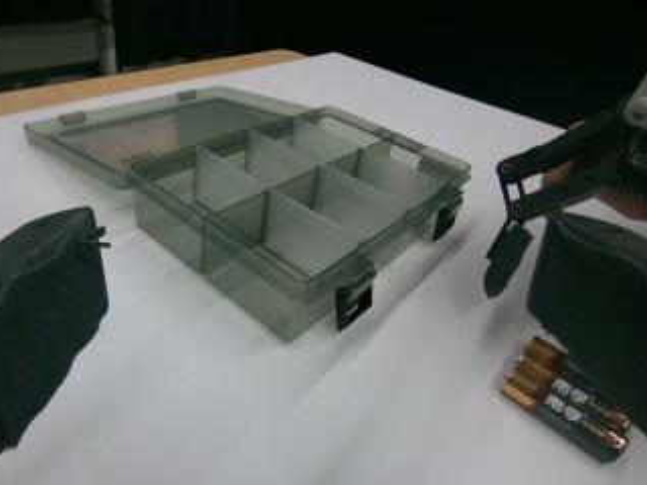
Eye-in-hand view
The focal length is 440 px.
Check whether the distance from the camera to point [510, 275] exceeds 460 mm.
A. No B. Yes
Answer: A
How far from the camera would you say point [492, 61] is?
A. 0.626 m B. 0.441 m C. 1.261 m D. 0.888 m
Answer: D
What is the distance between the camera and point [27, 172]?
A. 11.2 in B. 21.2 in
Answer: A
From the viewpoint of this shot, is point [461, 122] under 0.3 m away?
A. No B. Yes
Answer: A
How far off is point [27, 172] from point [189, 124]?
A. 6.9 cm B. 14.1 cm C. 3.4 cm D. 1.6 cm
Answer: B
